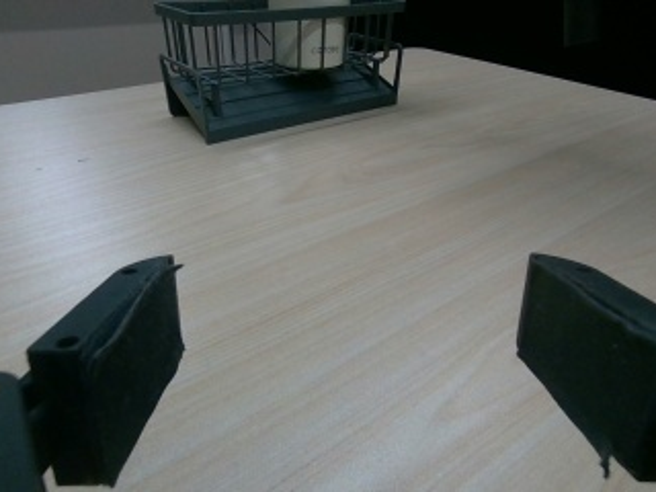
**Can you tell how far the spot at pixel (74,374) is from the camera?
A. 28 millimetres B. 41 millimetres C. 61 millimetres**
C.

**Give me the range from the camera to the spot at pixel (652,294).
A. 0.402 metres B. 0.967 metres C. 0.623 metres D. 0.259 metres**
D.

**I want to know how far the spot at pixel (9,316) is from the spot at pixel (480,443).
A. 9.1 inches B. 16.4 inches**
A.

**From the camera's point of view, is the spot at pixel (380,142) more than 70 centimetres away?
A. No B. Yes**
A.

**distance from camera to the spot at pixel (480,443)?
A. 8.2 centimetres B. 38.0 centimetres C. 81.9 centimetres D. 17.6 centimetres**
D.

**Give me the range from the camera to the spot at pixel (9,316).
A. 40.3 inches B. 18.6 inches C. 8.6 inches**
C.

